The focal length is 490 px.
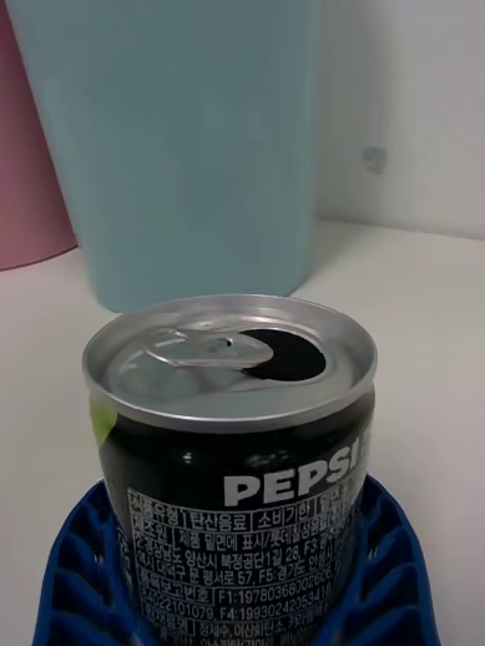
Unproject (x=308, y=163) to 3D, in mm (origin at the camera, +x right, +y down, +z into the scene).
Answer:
(37, -90, 276)

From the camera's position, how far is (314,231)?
376mm

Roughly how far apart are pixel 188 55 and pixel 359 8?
15.8 centimetres

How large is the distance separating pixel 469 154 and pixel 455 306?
110mm

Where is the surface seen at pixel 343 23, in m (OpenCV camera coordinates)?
(0.064, -0.190, 0.307)

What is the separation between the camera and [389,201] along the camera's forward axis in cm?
36.0

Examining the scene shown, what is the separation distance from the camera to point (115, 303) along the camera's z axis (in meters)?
0.29

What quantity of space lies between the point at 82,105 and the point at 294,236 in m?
0.13

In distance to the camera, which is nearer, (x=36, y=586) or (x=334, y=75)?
(x=36, y=586)

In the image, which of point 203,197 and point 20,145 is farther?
point 20,145

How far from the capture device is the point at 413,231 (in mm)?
366

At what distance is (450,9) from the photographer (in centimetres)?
28.1

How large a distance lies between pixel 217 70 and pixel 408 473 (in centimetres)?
18.5

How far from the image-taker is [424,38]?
0.966 ft

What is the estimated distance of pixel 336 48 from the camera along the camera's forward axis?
31.6 cm

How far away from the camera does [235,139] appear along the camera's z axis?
0.751 ft

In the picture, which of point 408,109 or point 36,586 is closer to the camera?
point 36,586

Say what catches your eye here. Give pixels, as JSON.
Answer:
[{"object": "can", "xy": [233, 438]}]
